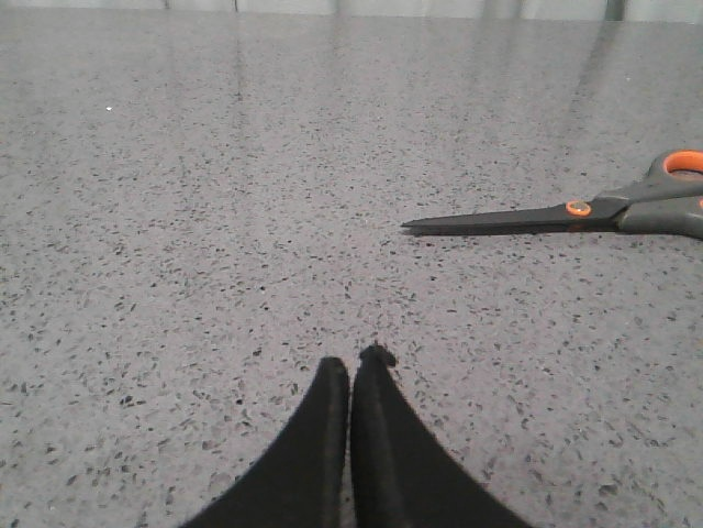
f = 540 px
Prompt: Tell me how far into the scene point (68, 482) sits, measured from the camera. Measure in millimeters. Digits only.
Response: 141

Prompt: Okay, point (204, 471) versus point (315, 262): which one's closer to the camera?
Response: point (204, 471)

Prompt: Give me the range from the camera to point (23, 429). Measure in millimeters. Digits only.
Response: 154

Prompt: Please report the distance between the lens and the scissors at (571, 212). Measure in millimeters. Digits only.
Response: 243

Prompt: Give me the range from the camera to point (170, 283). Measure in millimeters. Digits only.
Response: 207

